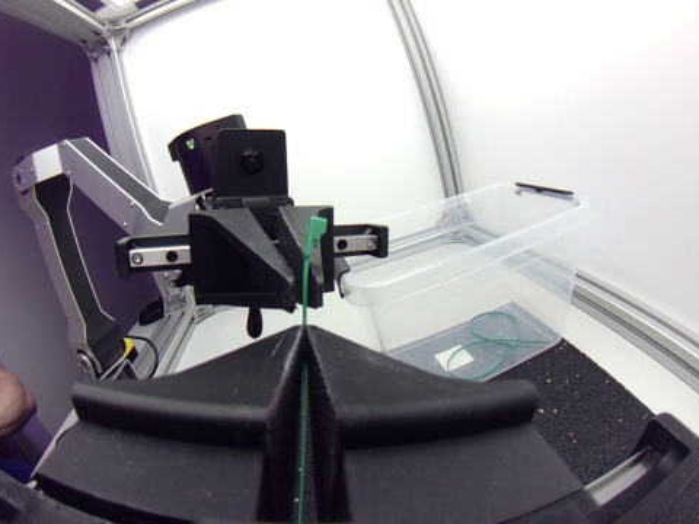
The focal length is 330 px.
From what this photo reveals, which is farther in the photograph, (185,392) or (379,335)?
(379,335)

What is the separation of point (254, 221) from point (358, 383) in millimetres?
112

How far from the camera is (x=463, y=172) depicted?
768 millimetres

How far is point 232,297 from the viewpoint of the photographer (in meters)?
0.160

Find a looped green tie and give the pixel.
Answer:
(495,338)

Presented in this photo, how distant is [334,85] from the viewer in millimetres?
691

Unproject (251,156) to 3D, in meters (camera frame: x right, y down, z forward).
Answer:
(-0.059, -0.064, 0.187)

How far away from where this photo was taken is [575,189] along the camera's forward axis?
1.370 feet

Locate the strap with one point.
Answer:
(315, 229)

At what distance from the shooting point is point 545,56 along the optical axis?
357mm

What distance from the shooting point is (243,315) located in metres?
0.717

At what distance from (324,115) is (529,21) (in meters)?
0.499

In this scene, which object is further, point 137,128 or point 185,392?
point 137,128

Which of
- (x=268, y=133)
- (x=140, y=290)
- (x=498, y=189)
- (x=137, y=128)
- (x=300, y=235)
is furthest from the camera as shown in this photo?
(x=140, y=290)

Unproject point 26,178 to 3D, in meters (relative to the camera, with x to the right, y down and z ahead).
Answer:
(-0.400, -0.101, 0.255)

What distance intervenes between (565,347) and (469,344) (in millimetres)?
156

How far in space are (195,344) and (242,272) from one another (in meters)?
0.558

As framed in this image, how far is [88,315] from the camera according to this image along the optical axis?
1.138 ft

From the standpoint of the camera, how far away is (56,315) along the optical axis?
1130mm
